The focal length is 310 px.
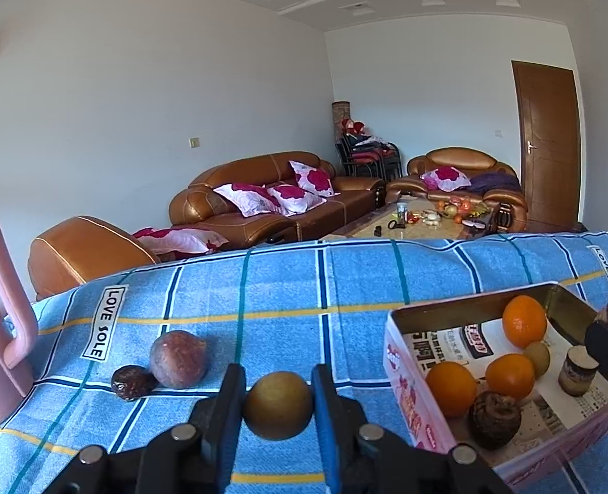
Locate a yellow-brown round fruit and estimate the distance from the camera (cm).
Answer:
(277,406), 9.4 cm

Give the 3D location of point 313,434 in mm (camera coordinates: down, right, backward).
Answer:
(119, 8, -173)

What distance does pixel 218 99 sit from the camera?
2.68 metres

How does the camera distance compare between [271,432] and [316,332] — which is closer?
[271,432]

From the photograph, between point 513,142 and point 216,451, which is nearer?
point 216,451

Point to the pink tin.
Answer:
(408, 395)

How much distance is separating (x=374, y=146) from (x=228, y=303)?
3.82 m

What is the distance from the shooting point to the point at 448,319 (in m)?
0.24

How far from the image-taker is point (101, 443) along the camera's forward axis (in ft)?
0.52

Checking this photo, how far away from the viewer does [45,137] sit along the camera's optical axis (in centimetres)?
147.1

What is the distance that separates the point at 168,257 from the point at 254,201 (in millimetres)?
1028

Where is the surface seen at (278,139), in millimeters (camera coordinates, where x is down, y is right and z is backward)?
(-1234, -264, -3385)

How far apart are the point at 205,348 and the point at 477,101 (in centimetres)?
434.7

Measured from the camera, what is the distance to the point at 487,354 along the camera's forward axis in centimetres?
22.4

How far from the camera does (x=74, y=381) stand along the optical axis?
0.22 meters

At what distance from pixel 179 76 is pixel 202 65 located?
12.01 inches

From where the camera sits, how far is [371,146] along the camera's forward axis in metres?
3.74

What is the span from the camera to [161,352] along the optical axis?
210mm

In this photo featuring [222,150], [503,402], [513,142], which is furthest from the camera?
[513,142]

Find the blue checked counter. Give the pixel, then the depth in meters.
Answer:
(287, 304), 0.288 meters
